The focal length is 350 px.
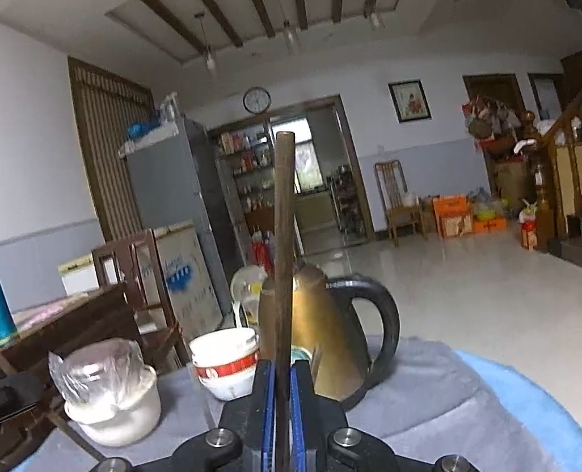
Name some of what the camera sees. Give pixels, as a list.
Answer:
- brown chopstick (285, 245)

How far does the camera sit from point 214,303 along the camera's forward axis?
272.2cm

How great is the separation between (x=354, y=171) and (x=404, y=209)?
33.38 inches

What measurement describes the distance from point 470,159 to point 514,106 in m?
1.247

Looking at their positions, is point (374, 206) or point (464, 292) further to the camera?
point (374, 206)

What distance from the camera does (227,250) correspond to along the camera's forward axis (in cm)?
319.5

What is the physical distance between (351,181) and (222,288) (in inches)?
107.11

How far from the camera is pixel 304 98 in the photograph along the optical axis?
445.8 centimetres

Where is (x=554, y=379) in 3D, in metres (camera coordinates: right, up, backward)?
(1.112, -0.551, -1.054)

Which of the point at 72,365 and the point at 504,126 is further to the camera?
the point at 504,126

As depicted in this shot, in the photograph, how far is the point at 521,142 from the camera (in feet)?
7.759

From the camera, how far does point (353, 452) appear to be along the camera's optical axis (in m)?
0.069

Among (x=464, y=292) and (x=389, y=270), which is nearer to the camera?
(x=464, y=292)

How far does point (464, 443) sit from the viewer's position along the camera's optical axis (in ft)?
1.050

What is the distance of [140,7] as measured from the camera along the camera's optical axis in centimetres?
223.1

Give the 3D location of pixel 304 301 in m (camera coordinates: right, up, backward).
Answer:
(0.018, -0.086, -0.453)

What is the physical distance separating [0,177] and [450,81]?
5.094 metres

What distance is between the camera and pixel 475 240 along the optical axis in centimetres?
347.3
